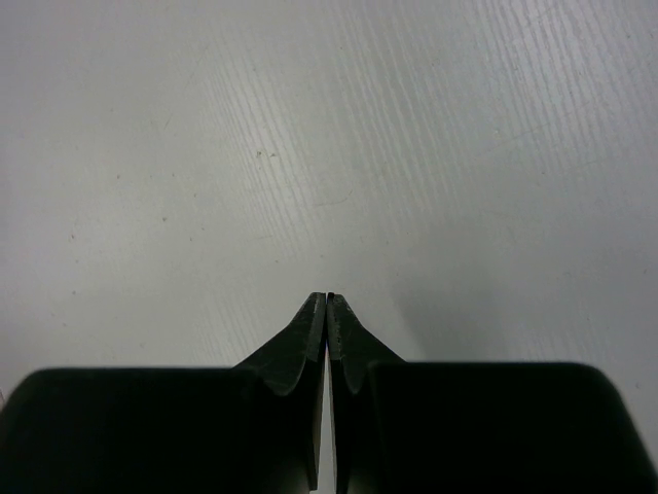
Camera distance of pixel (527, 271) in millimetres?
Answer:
Roughly 160 mm.
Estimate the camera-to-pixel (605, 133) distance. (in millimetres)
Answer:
The camera is 146 mm from pixel (605, 133).
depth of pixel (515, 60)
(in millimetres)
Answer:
I'd say 153 mm.
